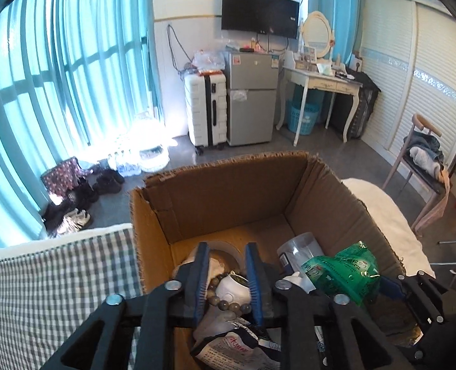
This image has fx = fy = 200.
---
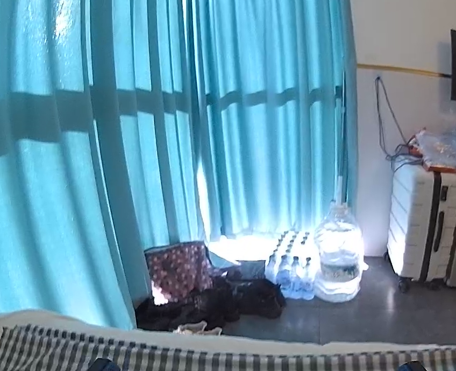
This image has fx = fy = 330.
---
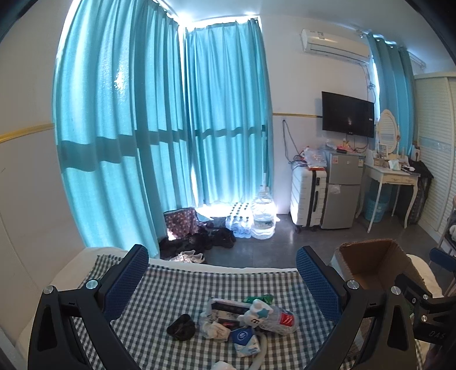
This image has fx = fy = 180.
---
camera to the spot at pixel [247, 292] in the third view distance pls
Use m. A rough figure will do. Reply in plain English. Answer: I'd estimate 0.4 metres.
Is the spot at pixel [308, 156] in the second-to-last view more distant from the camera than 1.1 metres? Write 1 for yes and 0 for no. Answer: 1
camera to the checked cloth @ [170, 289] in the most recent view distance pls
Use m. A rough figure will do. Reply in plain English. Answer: The checked cloth @ [170, 289] in the most recent view sits about 0.4 metres away.
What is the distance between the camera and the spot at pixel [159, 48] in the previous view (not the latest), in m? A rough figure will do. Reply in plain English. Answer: I'd estimate 1.5 metres.
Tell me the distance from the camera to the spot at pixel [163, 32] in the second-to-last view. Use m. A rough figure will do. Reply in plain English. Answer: Somewhere near 1.6 metres.
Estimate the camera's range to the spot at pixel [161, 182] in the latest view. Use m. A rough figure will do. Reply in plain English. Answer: 1.5 metres, roughly.
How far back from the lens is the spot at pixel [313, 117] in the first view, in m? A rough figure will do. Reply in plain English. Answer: About 1.7 metres from the camera.
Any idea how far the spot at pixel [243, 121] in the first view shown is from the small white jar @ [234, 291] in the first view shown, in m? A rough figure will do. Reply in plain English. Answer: Best guess: 1.4 metres.
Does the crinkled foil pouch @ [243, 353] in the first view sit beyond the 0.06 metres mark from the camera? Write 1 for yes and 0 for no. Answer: 1
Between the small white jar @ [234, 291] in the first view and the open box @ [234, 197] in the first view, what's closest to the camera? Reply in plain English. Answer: Going with the small white jar.
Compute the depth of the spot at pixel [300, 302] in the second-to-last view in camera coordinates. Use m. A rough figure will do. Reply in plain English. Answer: It's about 1.5 metres away.
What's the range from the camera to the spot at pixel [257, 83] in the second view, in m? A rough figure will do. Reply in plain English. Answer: Around 1.9 metres.
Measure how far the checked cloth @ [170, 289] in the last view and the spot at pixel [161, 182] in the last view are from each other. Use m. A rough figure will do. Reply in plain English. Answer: Around 1.2 metres.
